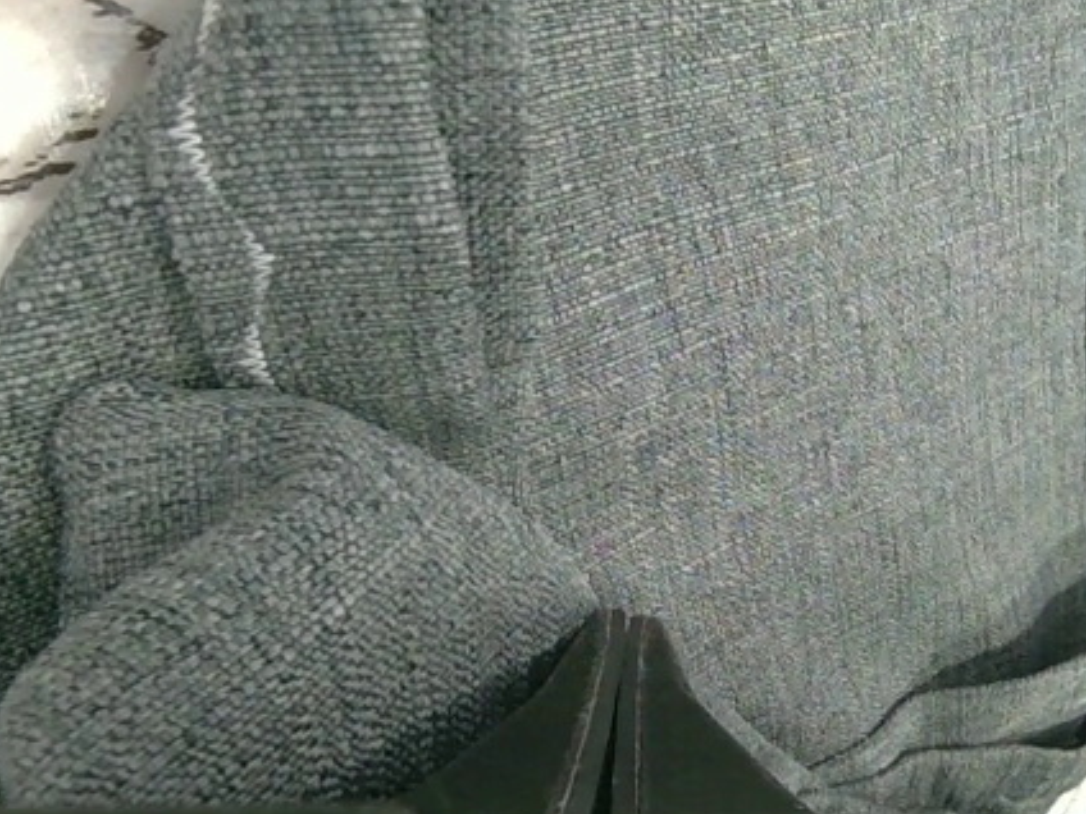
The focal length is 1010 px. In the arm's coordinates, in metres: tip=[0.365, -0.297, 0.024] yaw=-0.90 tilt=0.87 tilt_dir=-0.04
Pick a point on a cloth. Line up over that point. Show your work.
Cloth: at (551, 252)
Going straight down, the gripper lands at: (613, 633)
Offset right in the picture ~ -0.009 m
Offset up in the picture ~ 0.056 m
Picture right, in the arm's axes = (cos(yaw), sin(yaw)) = (cos(-0.90), sin(-0.90)) = (0.622, -0.783)
Picture up, in the arm's axes = (-sin(yaw), cos(yaw)) = (0.783, 0.622)
Move = offset right * picture right + offset up * picture up = -0.009 * (0.622, -0.783) + 0.056 * (0.783, 0.622) = (0.038, 0.042) m
Target = tip + move = (0.365, -0.297) + (0.038, 0.042) = (0.403, -0.255) m
Distance to move = sqrt(0.038**2 + 0.042**2) = 0.057 m
Lined up before moving (within 0.02 m)? 0.057 >= 0.02, so no
